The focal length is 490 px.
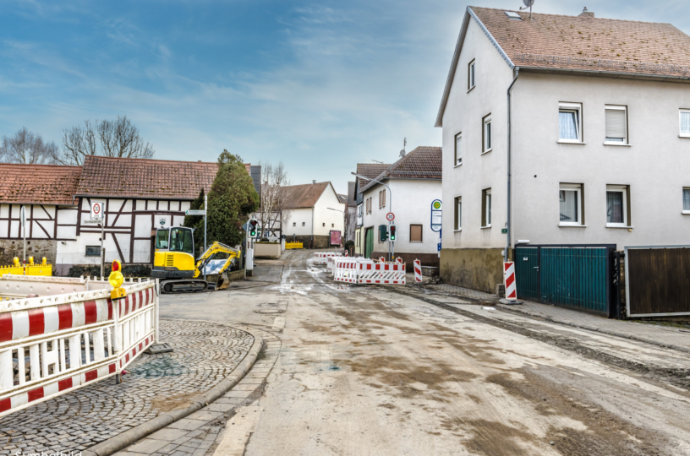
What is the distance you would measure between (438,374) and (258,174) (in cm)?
3597

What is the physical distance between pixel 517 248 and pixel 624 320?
5.41 metres

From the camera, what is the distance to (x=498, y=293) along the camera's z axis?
16766mm

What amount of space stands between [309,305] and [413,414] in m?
9.56

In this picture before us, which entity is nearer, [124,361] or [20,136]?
[124,361]

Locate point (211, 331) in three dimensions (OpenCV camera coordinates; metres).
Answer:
(-2.44, 1.90, 9.02)

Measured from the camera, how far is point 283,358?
277 inches

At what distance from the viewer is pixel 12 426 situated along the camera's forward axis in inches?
155

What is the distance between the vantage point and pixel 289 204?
78.5 meters

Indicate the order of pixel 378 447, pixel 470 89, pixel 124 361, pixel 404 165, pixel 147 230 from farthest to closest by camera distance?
pixel 404 165, pixel 147 230, pixel 470 89, pixel 124 361, pixel 378 447

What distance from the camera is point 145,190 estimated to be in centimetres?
2966

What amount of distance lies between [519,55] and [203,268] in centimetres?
1456

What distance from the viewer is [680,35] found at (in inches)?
843

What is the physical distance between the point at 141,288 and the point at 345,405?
315cm

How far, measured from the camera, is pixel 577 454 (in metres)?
3.62

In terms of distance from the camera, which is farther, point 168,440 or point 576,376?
point 576,376

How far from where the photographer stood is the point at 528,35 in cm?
1986

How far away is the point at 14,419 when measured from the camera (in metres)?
4.12

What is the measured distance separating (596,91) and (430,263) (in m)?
18.7

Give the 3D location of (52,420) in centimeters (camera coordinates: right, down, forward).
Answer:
(-244, 161, 411)

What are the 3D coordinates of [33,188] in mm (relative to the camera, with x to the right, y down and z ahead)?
(-18392, -2321, 29078)

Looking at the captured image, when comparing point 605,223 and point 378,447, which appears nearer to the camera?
point 378,447

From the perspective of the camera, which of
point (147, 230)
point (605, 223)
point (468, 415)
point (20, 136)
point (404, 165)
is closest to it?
point (468, 415)
